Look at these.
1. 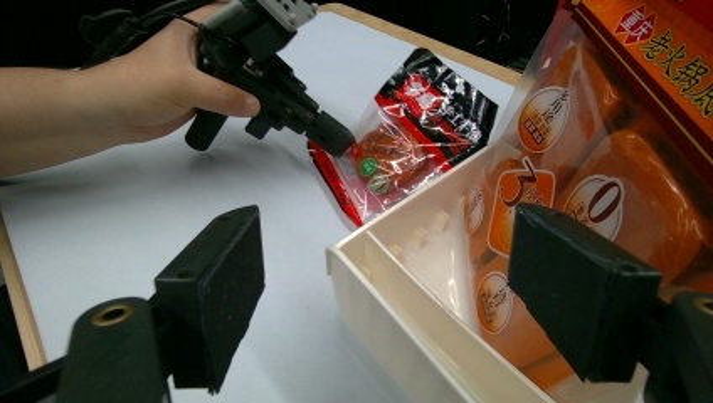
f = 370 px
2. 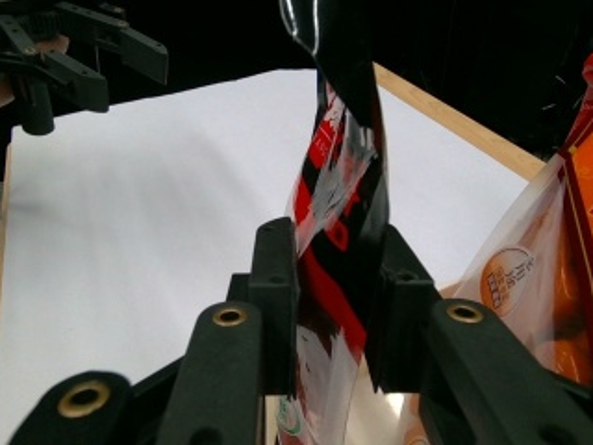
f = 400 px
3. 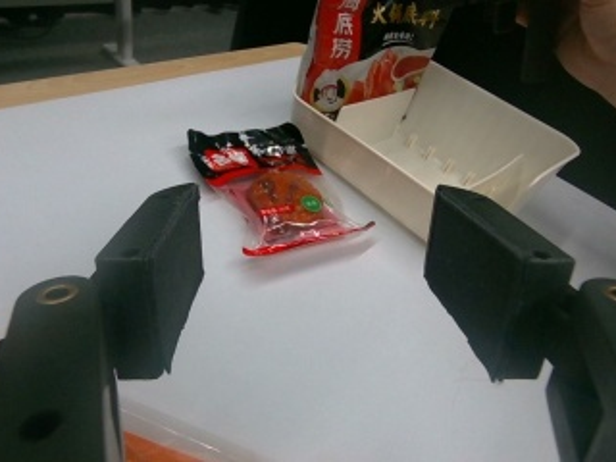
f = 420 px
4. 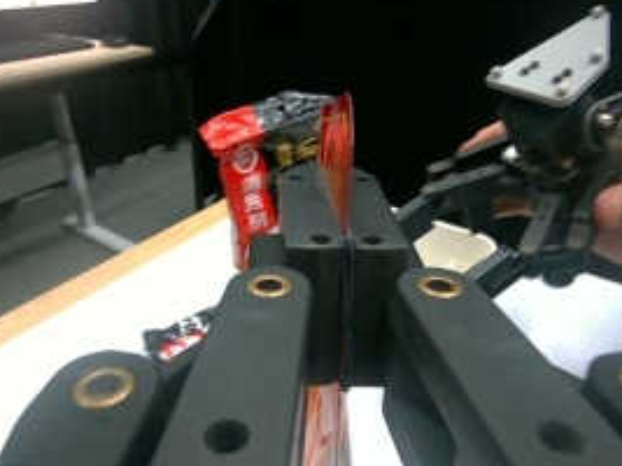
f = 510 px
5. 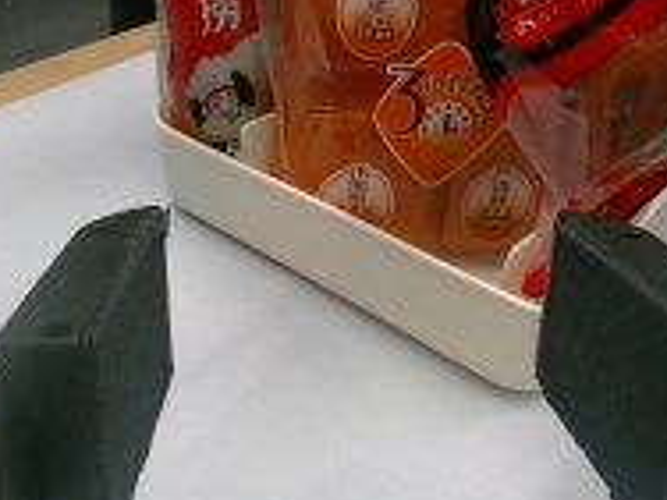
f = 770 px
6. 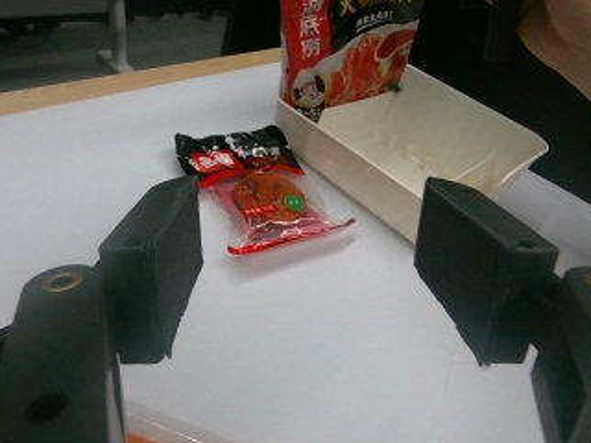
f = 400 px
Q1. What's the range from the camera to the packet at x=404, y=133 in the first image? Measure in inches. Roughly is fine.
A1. approximately 13 in

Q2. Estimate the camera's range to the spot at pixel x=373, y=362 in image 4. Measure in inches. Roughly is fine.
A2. approximately 4 in

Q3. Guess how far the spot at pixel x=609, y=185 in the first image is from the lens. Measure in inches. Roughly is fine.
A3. approximately 6 in

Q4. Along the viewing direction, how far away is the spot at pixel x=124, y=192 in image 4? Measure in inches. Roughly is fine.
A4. approximately 93 in

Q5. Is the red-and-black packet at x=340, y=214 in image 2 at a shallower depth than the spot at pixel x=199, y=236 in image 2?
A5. yes

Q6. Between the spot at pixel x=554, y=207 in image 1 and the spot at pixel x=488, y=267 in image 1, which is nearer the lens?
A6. the spot at pixel x=554, y=207 in image 1

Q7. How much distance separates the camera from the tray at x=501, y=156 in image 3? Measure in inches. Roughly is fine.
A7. approximately 16 in

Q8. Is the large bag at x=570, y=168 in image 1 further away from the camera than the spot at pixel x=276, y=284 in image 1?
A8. no

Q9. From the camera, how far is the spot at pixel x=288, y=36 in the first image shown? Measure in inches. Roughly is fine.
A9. approximately 10 in

